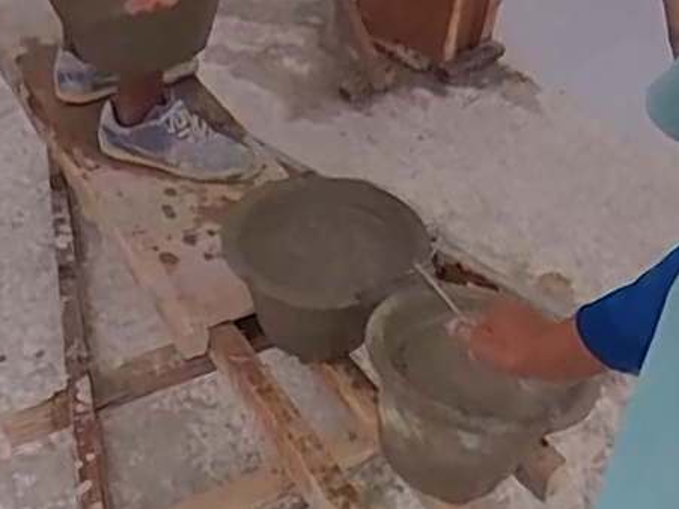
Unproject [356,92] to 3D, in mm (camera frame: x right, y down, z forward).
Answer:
(49, -476, 2543)

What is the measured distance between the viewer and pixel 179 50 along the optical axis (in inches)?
41.95

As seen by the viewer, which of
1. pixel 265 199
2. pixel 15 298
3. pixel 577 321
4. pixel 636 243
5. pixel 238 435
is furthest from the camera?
pixel 636 243

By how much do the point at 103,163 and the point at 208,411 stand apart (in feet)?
1.813

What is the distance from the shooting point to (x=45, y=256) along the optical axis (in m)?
1.966

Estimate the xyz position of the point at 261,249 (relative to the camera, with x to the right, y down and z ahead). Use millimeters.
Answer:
(-97, -7, 1068)

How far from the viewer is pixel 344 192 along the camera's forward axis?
1158 mm

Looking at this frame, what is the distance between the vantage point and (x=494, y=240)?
2121mm

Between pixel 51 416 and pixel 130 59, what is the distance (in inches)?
18.30

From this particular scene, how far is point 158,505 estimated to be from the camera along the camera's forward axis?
5.038ft

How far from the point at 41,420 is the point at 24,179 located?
116.5 centimetres

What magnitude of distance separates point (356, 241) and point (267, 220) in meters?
0.117

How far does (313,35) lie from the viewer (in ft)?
9.508

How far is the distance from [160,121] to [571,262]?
3.764ft

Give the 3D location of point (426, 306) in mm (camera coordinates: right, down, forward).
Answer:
(101, 60, 1008)

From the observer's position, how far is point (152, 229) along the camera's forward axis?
4.294 ft

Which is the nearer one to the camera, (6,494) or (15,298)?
(6,494)

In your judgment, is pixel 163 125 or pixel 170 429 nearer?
pixel 163 125

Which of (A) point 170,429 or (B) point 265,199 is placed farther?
(A) point 170,429

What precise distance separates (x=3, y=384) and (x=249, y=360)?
0.777 m

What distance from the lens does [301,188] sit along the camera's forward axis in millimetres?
1145

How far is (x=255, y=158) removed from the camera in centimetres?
144.5

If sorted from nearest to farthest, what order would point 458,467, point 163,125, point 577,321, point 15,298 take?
point 577,321, point 458,467, point 163,125, point 15,298
